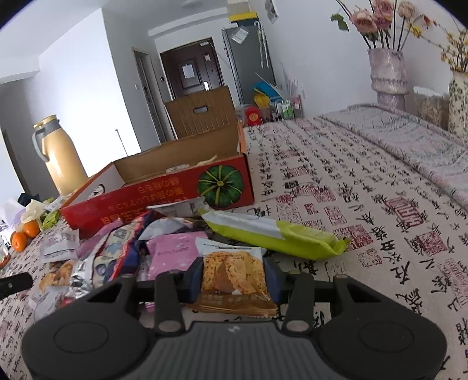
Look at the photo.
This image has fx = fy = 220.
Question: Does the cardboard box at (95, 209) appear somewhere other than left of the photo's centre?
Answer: no

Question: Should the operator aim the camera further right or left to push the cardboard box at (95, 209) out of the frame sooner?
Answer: right

